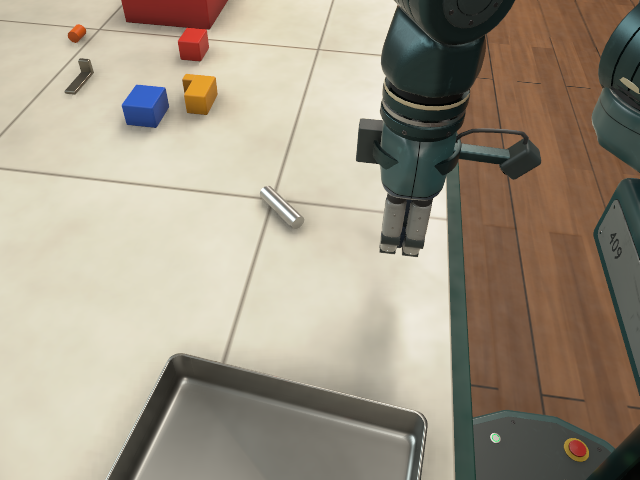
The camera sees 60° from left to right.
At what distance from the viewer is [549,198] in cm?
199.3

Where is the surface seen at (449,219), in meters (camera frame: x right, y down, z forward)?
(0.159, -0.025, 0.678)

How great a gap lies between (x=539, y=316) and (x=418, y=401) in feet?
4.310

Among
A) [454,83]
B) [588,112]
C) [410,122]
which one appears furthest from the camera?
[588,112]

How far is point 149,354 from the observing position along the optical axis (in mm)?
466

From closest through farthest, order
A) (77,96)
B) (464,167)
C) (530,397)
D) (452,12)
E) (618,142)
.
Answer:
(452,12)
(618,142)
(77,96)
(530,397)
(464,167)

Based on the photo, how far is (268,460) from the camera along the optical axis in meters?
0.403

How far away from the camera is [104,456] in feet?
1.328

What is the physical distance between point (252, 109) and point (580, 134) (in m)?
1.957

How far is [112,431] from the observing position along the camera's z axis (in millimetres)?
418

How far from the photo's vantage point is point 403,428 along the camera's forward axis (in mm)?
417

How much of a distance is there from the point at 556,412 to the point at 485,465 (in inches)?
17.56

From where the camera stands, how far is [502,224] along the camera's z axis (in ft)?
6.208

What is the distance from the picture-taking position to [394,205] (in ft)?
1.371

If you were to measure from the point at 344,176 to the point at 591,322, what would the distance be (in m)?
1.279

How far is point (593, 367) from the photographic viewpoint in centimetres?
150.7

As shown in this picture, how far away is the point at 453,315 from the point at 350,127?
27.6 centimetres

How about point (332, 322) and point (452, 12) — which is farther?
point (332, 322)

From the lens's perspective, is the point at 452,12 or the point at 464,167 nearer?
the point at 452,12

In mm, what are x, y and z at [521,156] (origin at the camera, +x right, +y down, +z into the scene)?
(144, -60, 395)

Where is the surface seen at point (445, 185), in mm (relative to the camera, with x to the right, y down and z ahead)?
(143, -62, 630)

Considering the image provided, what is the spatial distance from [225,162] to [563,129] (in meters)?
2.033
